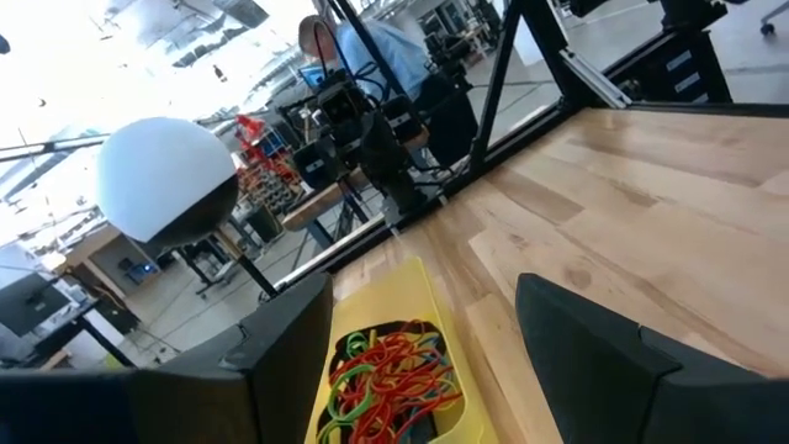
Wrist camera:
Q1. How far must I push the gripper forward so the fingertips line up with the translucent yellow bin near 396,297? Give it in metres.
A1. 0.307 m

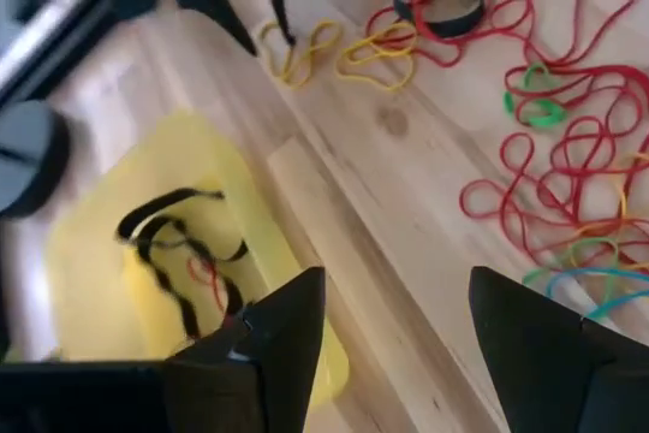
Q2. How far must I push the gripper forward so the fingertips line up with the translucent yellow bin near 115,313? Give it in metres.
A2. 0.199 m

